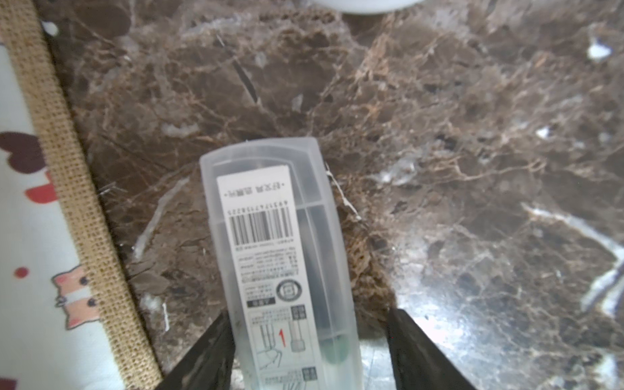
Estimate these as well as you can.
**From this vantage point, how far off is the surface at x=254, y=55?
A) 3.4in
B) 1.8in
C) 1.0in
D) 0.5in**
A

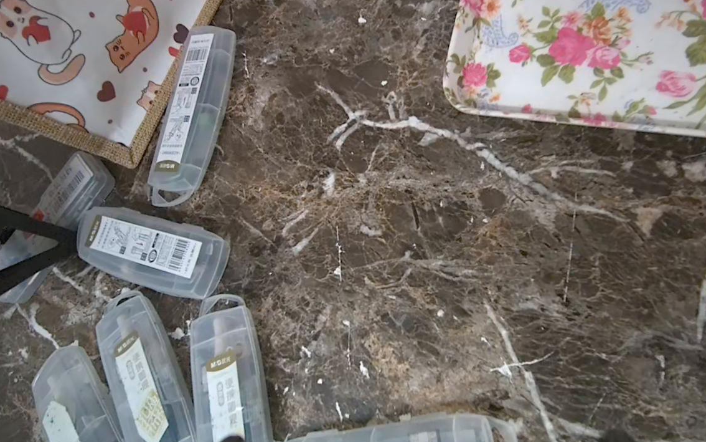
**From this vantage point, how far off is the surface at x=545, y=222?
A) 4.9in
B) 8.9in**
B

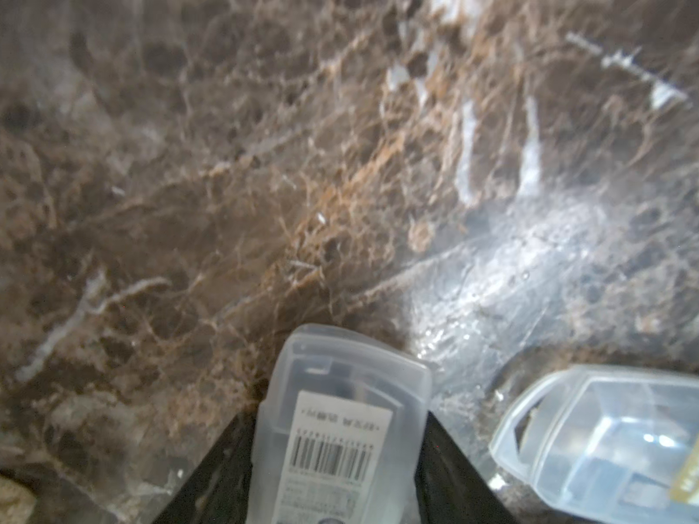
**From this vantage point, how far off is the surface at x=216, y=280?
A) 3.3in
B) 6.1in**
A

